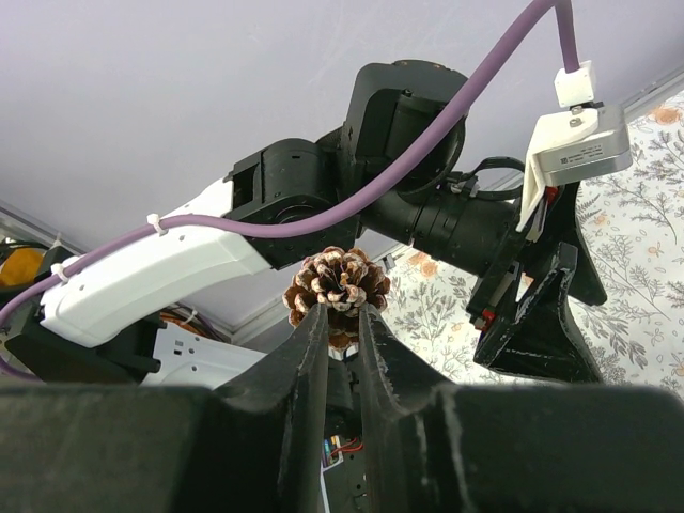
Input: In this picture, how far from the camera is the point at 495,228 in millimeters? Tell me briefly.
Output: Roughly 272mm from the viewpoint.
Input: The point at 462,131 or the point at 18,192, farther from camera? Tell me briefly.
Output: The point at 18,192 is the more distant one.
Input: Estimate how far from the lens the point at 468,215 is. (in millimeters) Tell me briefly.
Output: 277mm.
Input: What distance separates the point at 16,136 from the camera in millimeters? Tell me briefly.
Output: 533mm.
Input: If I'm looking through this camera, how far away is the point at 482,276 in millimeters? Tell me briefly.
Output: Estimated at 287mm.
